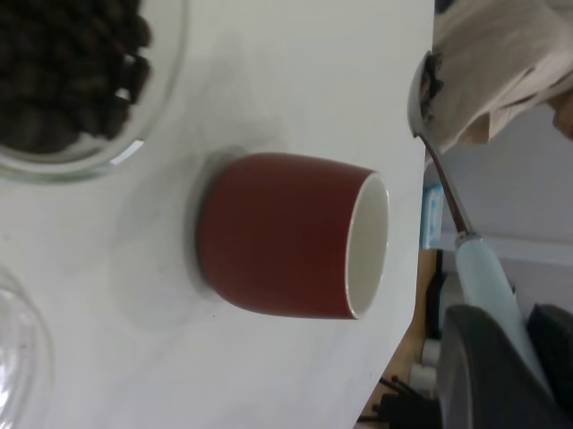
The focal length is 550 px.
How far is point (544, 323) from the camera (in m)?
0.115
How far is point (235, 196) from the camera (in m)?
0.286
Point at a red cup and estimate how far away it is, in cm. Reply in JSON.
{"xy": [286, 233], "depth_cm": 27.0}
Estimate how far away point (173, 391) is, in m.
0.298
